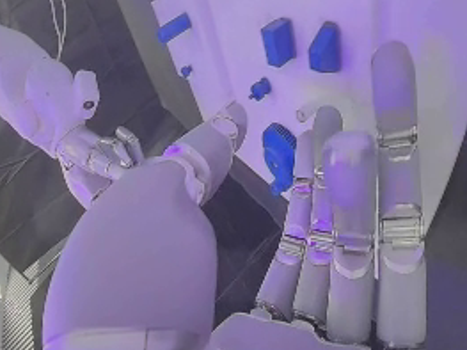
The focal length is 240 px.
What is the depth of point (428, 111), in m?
0.100
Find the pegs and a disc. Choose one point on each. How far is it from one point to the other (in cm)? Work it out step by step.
Pegs: at (325, 48), depth ≈ 11.7 cm
Disc: at (277, 153), depth ≈ 22.1 cm
Offset in the image plane ≈ 3.8 cm
Depth offset = 22.1 - 11.7 = 10.4 cm
Distance = sqrt(offset in the image plane^2 + depth offset^2) = sqrt(3.8^2 + 10.4^2) = 11.1 cm
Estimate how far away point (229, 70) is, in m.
0.245
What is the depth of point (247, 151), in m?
0.321
